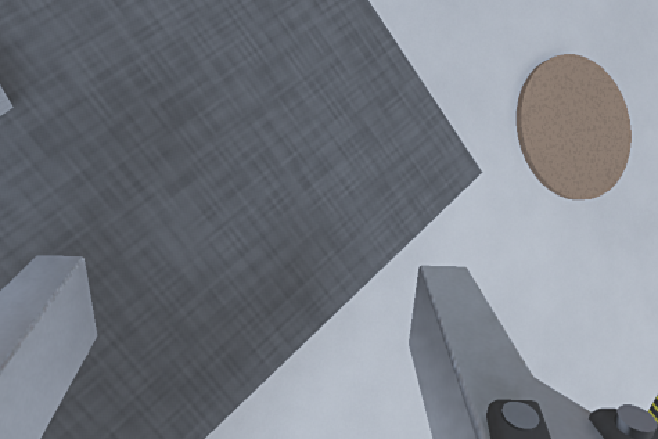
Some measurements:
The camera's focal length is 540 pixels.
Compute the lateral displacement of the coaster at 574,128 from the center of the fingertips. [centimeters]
16.7cm right
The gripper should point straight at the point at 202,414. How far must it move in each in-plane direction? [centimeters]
3.3cm left, then 11.2cm down
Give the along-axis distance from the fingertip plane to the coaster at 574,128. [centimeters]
21.0cm
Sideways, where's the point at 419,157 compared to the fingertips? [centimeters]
6.9cm right
